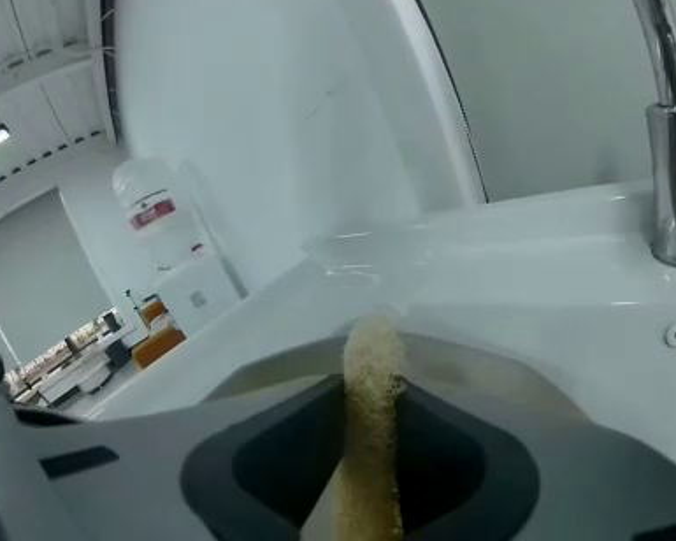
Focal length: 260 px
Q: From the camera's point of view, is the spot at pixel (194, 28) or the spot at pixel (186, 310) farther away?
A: the spot at pixel (186, 310)
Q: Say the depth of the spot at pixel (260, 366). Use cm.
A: 21.7 cm
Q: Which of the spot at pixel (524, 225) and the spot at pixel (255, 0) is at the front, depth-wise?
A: the spot at pixel (524, 225)
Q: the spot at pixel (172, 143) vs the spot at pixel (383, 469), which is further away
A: the spot at pixel (172, 143)
